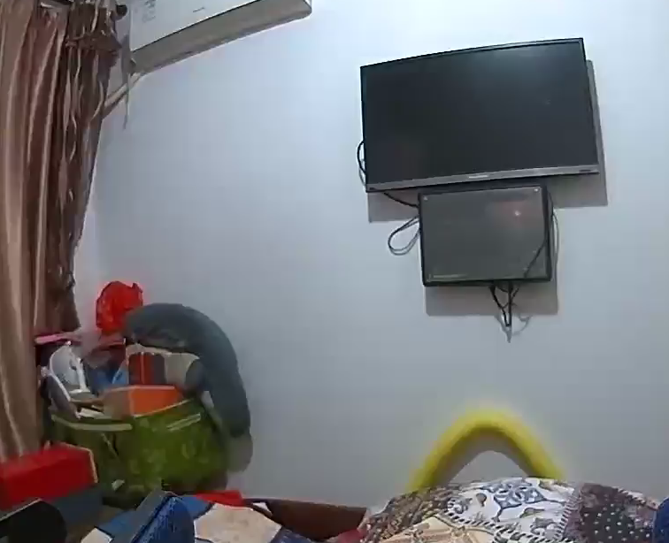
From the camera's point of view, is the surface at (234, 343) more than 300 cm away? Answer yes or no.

No

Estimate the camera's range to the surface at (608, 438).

146 cm

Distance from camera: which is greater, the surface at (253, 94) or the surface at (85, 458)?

The surface at (253, 94)

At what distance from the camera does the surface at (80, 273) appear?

226 cm

